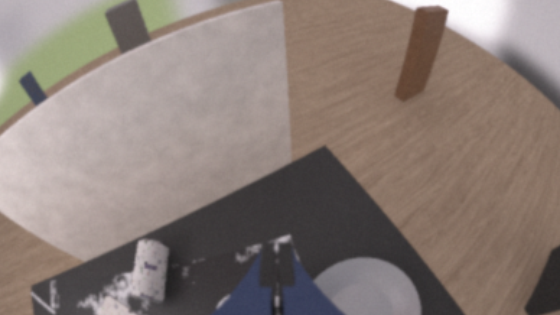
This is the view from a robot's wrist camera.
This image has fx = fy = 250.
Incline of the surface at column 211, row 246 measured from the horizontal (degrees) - 0°
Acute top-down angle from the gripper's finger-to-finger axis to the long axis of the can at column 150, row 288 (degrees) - 88°
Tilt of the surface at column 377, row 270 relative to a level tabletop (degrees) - 24°
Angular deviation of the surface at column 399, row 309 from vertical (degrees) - 71°
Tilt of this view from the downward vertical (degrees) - 37°
